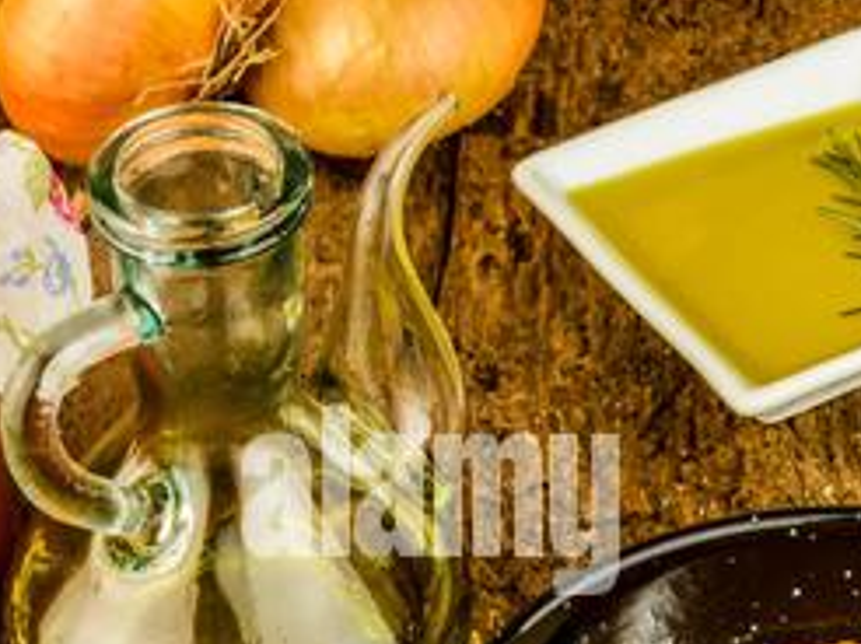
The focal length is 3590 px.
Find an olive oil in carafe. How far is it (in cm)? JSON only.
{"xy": [229, 635], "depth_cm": 79.2}
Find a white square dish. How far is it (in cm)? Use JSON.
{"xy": [810, 96], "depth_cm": 101.2}
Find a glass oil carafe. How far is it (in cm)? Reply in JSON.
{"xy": [236, 474], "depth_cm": 79.1}
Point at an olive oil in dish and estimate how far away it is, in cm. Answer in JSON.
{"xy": [806, 239], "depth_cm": 96.7}
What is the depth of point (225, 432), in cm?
78.6
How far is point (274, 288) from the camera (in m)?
0.759
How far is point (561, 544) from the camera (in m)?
0.887
